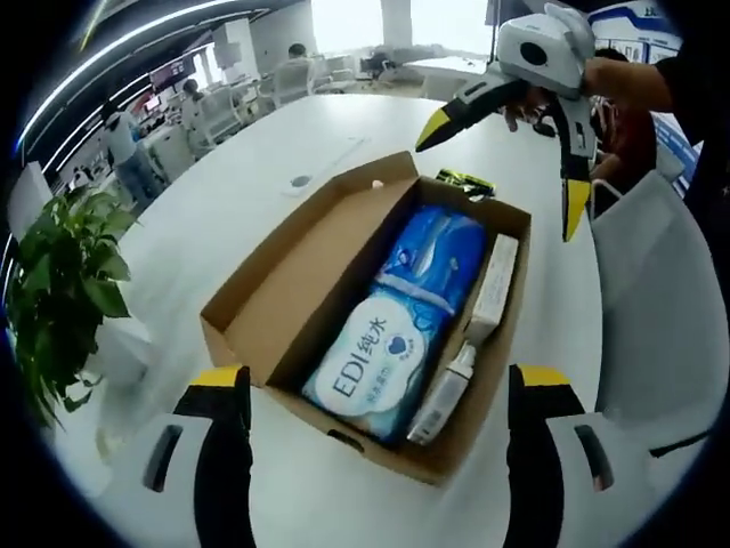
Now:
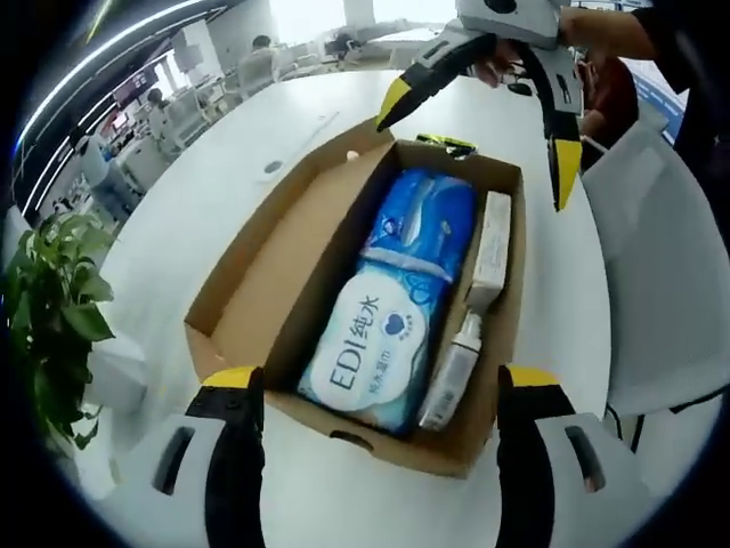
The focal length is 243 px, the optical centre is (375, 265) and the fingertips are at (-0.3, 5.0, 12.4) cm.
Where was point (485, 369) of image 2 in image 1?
[473, 395]
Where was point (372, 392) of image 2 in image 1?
[369, 401]
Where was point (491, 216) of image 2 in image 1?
[496, 257]
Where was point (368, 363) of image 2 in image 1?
[369, 376]
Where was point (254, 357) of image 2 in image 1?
[266, 357]
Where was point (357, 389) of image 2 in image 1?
[356, 397]
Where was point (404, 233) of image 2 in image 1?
[416, 265]
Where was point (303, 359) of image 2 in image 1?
[311, 365]
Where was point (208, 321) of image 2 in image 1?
[223, 318]
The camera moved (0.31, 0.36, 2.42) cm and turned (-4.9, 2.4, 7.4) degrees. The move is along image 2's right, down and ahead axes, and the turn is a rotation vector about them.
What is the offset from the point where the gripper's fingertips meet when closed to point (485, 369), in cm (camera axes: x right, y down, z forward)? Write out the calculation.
Match in image 1: (473, 395)
Lens distortion: too large to triangulate
Depth by eye ≈ 16.4 cm
Right of the camera ≈ 8.6 cm
Down from the camera ≈ 8.2 cm
Offset = (right, down, depth) - fingertips = (8.6, 8.2, 16.4) - (-0.3, 5.0, 12.4) = (8.9, 3.2, 4.0) cm
Between the fingers? no
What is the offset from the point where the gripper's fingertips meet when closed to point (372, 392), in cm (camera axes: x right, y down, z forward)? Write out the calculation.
Match in image 1: (369, 401)
Lens distortion: too large to triangulate
Depth by eye ≈ 15.6 cm
Right of the camera ≈ -0.2 cm
Down from the camera ≈ 9.0 cm
Offset = (right, down, depth) - fingertips = (-0.2, 9.0, 15.6) - (-0.3, 5.0, 12.4) = (0.1, 4.0, 3.2) cm
Between the fingers? no
